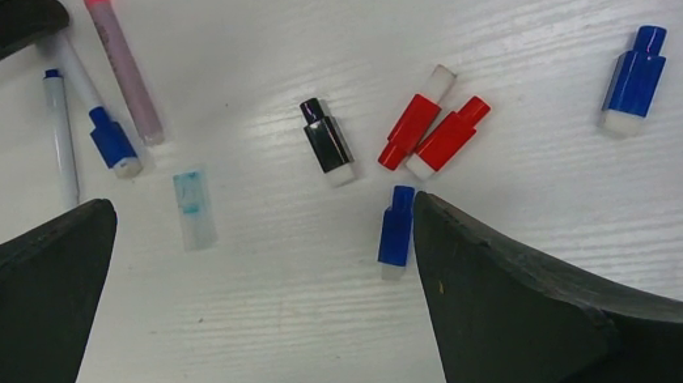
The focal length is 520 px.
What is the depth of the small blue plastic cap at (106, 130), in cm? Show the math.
True size ≈ 3.2 cm
Opposite edges: (95, 109), (122, 160)
Apparent size = √((122 − 95)² + (160 − 109)²) = 58 px
Depth = focal length × true size ÷ apparent size = 520 × 3.2 ÷ 58 = 28.7 cm
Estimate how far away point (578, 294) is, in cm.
7.7
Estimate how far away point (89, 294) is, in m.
0.13
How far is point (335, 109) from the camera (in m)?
0.24
